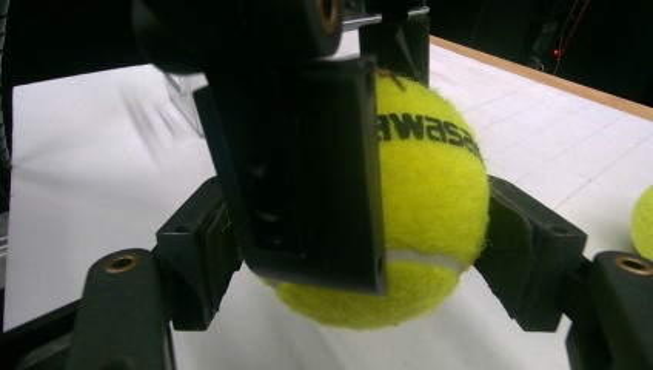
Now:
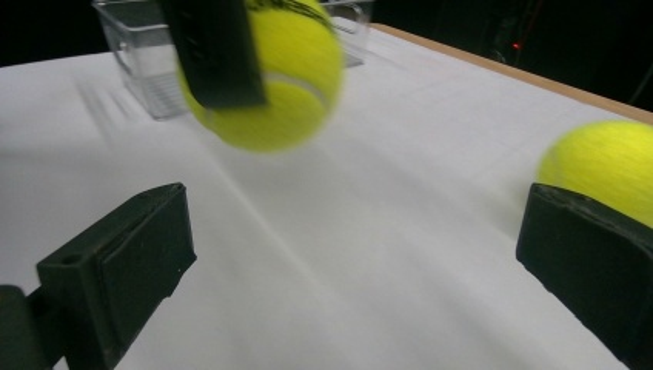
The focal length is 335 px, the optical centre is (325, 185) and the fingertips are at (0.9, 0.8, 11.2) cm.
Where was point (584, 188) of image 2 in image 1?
out of view
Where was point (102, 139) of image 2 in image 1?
[150, 158]
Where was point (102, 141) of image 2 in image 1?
[150, 159]
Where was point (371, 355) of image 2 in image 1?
out of view
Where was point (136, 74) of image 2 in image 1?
[184, 91]
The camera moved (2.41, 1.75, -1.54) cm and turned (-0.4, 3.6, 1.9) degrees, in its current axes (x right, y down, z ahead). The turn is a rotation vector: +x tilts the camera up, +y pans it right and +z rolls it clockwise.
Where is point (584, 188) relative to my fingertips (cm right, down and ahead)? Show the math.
Same point in image 1: out of view, so can't triangulate
Estimated depth ≈ 17.0 cm
Right of the camera ≈ 13.3 cm
Down from the camera ≈ 0.1 cm
From the fingertips = (right, down, depth) - fingertips = (13.3, 0.1, 17.0) - (0.9, 0.8, 11.2) = (12.4, -0.7, 5.8) cm
Between the fingers? no
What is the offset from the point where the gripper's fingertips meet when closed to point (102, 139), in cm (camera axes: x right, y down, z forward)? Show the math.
Same point in image 1: (150, 158)
Lens distortion: small
With the camera's turn undone = (150, 158) rotated by (0.4, -3.6, -1.9) degrees = (121, 161)
Shift in y = 161 - 139 = 22 px
Pixels from centre = 161 - 185 = -24 px
Depth = (focal length * move down - pixels from centre * move ahead) / shift = (335 * 1.75 - (-24) * (-1.54)) / 22 = (586.25 - 36.96) / 22 = 549.29 / 22 = 25.0 cm
Right of the camera ≈ -16.8 cm
Down from the camera ≈ -3.5 cm
From the fingertips = (right, down, depth) - fingertips = (-16.8, -3.5, 25.0) - (0.9, 0.8, 11.2) = (-17.7, -4.3, 13.8) cm
Between the fingers? no
